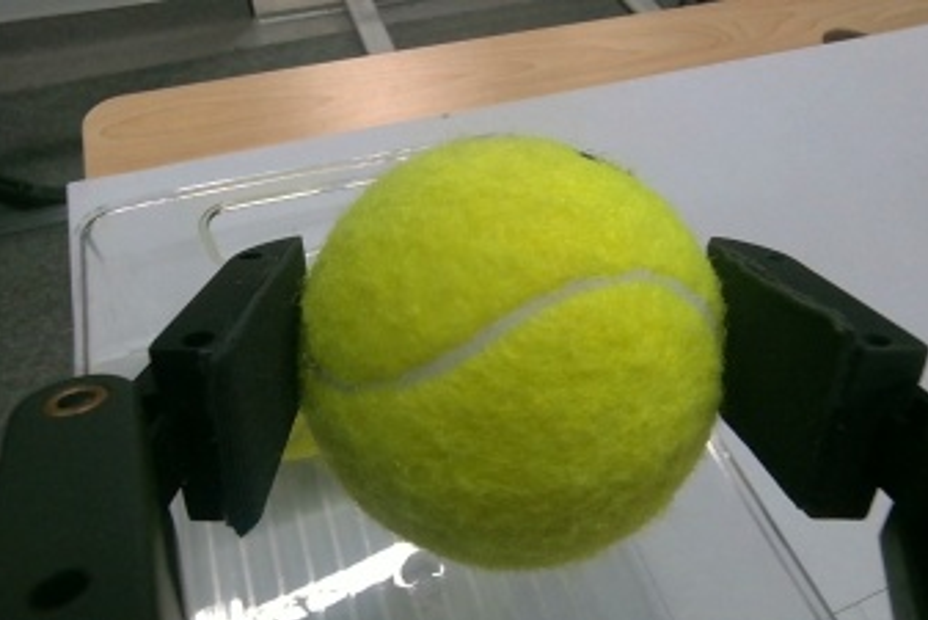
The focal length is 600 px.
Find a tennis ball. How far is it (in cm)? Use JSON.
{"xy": [510, 362], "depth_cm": 6.1}
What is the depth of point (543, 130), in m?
0.349
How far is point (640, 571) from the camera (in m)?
0.211
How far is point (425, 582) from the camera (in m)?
0.204
